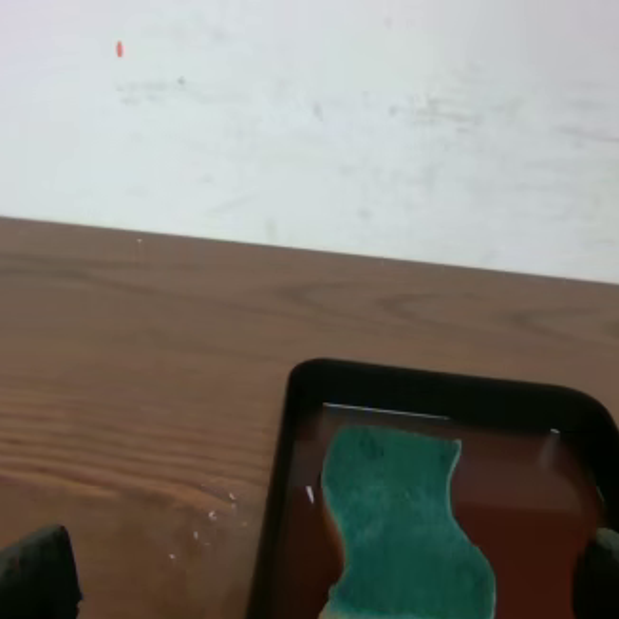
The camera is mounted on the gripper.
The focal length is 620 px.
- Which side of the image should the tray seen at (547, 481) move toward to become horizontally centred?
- left
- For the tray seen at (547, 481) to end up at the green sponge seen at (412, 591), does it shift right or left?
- left
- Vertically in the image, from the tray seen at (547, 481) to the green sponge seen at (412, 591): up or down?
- down
